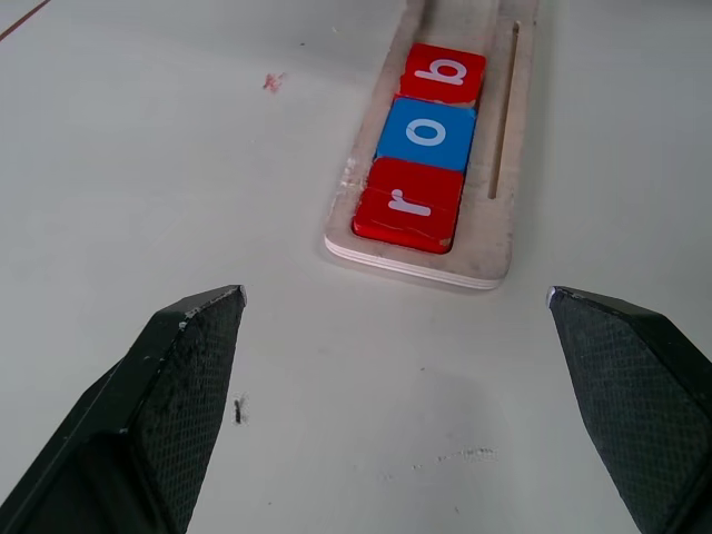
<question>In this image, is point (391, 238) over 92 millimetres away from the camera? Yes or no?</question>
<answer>Yes.</answer>
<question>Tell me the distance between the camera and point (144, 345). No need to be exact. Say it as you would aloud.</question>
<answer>Sixty-nine millimetres.</answer>
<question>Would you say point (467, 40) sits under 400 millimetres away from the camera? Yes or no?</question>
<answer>Yes.</answer>
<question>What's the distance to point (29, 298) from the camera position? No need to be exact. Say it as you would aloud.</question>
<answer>One hundred thirty-nine millimetres.</answer>
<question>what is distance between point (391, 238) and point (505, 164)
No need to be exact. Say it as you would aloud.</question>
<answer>Fifty-five millimetres.</answer>
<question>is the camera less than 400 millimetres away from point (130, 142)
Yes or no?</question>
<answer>Yes.</answer>
